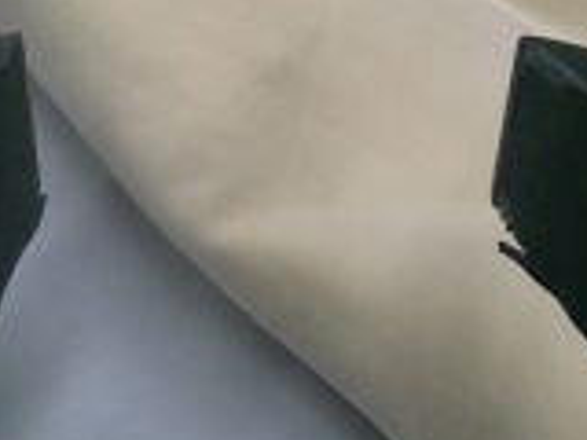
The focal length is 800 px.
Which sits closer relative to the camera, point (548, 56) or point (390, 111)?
point (548, 56)

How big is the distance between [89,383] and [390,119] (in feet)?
0.224

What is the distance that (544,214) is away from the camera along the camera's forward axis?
10.2 cm

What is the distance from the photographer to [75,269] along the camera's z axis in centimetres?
13.9

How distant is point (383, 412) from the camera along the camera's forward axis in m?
0.133

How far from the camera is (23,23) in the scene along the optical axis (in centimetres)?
12.6

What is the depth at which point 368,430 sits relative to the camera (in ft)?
0.485

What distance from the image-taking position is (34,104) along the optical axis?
5.85 inches

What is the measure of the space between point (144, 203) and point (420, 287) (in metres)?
0.046

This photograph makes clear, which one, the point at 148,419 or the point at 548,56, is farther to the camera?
the point at 148,419

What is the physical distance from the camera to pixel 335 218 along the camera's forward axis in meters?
0.131

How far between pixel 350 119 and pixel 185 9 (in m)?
0.034

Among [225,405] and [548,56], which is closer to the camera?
[548,56]

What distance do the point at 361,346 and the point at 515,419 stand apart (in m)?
0.027

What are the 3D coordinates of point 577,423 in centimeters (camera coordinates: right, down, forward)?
(4.3, 3.1, 12.8)

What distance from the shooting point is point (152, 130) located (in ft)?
0.400

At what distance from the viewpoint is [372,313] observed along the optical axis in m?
0.127

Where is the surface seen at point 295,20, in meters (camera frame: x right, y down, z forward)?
(0.000, -0.035, 0.136)

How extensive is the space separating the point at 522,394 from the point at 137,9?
8.7 centimetres

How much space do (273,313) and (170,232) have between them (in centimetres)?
2.1

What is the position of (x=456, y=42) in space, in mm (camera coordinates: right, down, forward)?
(31, -35, 157)
